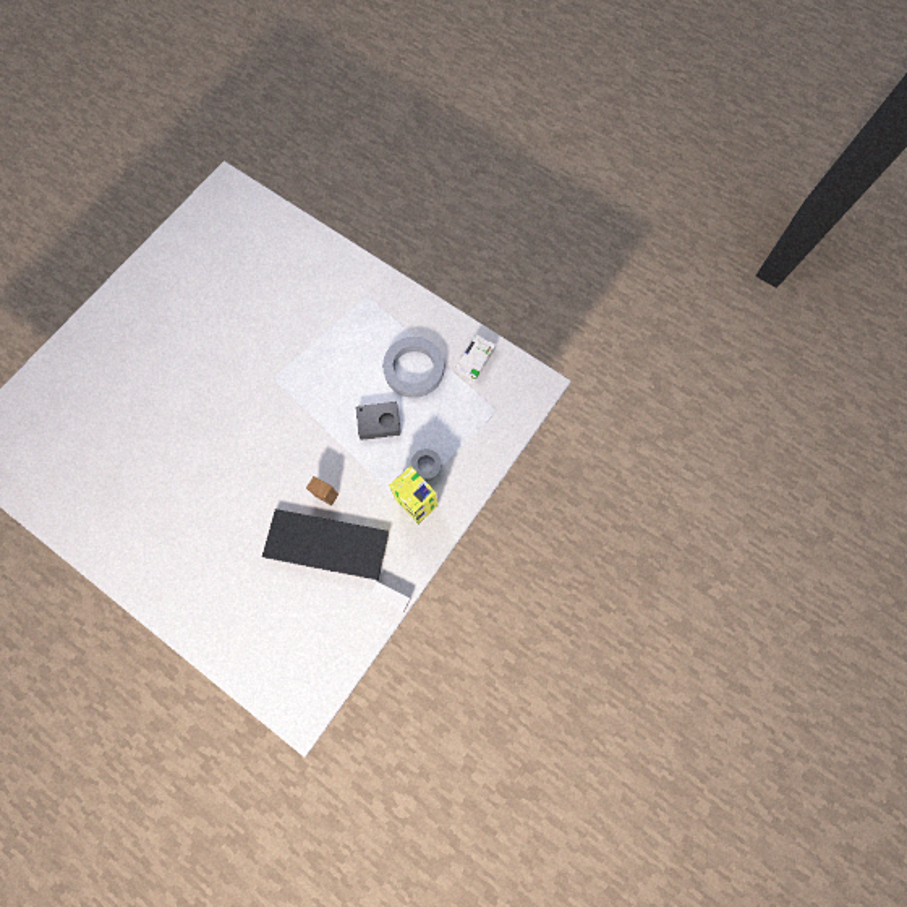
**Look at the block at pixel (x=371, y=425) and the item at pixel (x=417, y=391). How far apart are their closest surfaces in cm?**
2.2 centimetres

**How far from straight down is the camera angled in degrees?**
16°

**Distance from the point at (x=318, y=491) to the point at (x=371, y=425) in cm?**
16.1 centimetres

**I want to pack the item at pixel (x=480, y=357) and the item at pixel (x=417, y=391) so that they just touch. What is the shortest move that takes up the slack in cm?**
2.3 centimetres

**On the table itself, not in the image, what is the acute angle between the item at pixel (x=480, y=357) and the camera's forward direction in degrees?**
31°

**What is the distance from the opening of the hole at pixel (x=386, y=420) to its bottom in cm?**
1.4 centimetres

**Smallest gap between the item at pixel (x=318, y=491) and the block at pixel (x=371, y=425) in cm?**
10.6 centimetres

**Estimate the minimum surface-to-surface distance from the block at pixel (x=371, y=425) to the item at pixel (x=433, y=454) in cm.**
4.9 centimetres

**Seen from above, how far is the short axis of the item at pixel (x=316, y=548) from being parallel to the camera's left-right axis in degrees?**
78°

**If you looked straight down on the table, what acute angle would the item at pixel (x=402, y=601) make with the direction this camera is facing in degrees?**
63°

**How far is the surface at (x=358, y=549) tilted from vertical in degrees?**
90°

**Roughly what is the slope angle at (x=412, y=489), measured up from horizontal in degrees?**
0°

